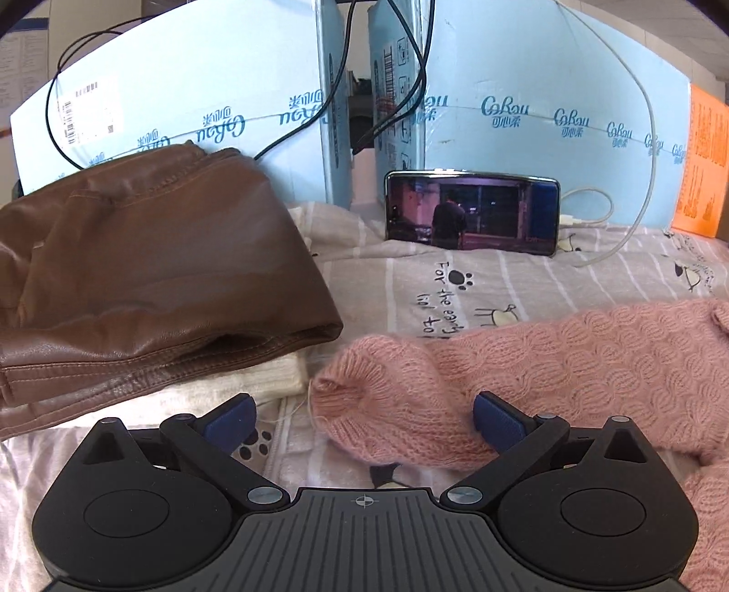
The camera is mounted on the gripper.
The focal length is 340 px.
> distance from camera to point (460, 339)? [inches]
The range from the camera to point (460, 339) is 7.1 in.
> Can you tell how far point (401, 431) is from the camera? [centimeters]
The depth of point (401, 431) is 13.6 cm.
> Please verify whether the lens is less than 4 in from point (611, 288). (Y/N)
N.
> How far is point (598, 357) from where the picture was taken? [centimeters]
From the viewpoint of this photo, point (598, 357) is 16.5 cm away.
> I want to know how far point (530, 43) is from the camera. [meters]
The distance between the lens and point (530, 43) is 0.216 m.
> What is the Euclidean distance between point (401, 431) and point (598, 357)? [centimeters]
The 3D distance between point (401, 431) and point (598, 357) comes to 12.6 cm.
